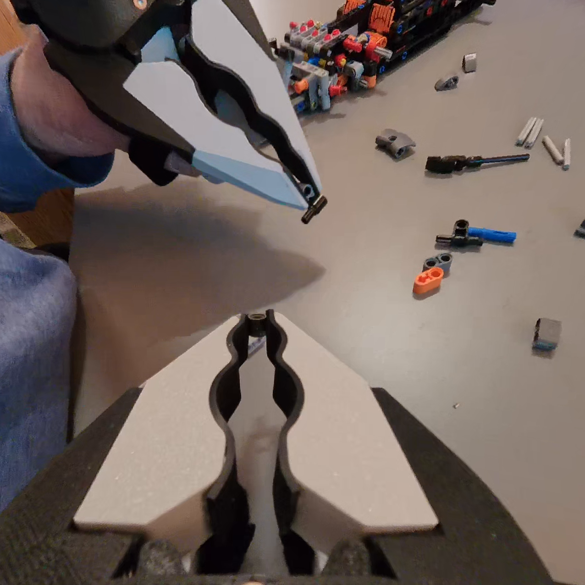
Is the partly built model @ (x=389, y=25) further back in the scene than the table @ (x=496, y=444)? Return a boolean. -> True
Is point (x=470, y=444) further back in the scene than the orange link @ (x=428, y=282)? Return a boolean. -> False
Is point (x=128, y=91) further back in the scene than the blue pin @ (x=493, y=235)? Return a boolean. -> False
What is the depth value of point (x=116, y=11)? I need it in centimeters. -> 17.5 cm
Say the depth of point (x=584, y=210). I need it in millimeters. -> 229 mm
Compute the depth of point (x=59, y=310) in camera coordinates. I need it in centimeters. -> 20.8 cm
